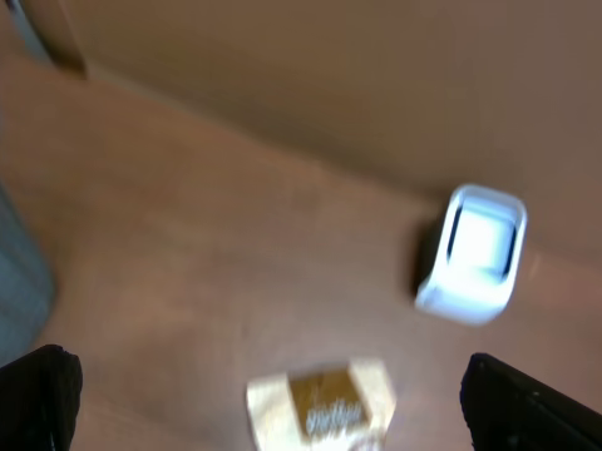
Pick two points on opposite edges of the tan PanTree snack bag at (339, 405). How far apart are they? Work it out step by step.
Real size: about 15.7 cm
Opposite edges: (247, 405), (395, 405)
Size in the image = 395 - 247 = 148 px
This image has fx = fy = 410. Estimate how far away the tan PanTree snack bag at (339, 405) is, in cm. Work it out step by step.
Distance = focal length * real size / size in the image = 410 * 15.7 / 148 = 43.5 cm
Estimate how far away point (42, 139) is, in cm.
53.4
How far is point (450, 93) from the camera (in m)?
0.431
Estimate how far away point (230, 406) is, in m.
0.417
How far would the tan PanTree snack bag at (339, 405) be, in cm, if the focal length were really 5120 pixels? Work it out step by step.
Distance = focal length * real size / size in the image = 5120 * 15.7 / 148 = 543.1 cm
